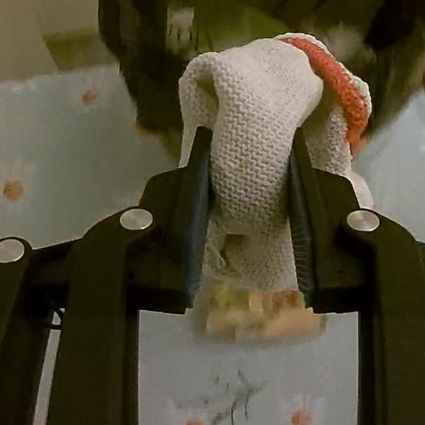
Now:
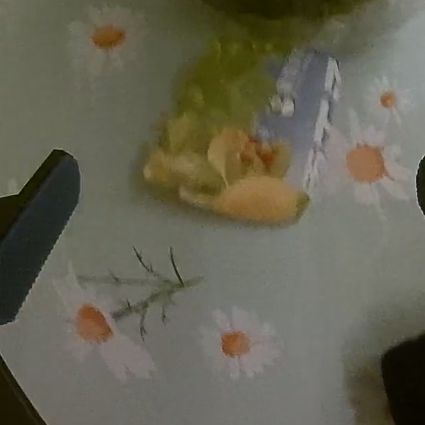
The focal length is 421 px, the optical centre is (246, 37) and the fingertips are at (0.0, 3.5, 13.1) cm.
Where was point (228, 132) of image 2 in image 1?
[259, 290]
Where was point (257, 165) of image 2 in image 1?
[285, 304]
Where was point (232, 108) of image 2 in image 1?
[257, 270]
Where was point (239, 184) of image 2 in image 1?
[276, 318]
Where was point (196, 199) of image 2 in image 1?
[248, 335]
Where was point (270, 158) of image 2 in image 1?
[293, 297]
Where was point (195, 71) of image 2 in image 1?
[221, 243]
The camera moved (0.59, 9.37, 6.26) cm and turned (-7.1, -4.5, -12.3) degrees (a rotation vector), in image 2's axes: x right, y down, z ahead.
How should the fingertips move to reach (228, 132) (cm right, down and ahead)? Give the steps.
In image 1: (259, 290)
Lens distortion: too large to triangulate
Depth ≈ 21.8 cm
Right of the camera = (x − centre x) × depth ÷ focal length = (228 − 246) × 21.8 ÷ 421 = -0.9 cm
Down from the camera = (y − centre y) × depth ÷ focal length = (132 − 37) × 21.8 ÷ 421 = 4.9 cm
Offset = (right, down, depth) − fingertips = (-0.9, 4.9, 21.8) − (0.0, 3.5, 13.1) = (-0.9, 1.4, 8.7) cm
Would the fingertips close on that exact spot? no
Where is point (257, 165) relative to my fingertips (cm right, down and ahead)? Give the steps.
In image 1: (285, 304)
Lens distortion: too large to triangulate
Depth ≈ 21.2 cm
Right of the camera ≈ 0.6 cm
Down from the camera ≈ 6.7 cm
Offset = (right, down, depth) − fingertips = (0.6, 6.7, 21.2) − (0.0, 3.5, 13.1) = (0.6, 3.2, 8.1) cm
Would the fingertips close on that exact spot? no
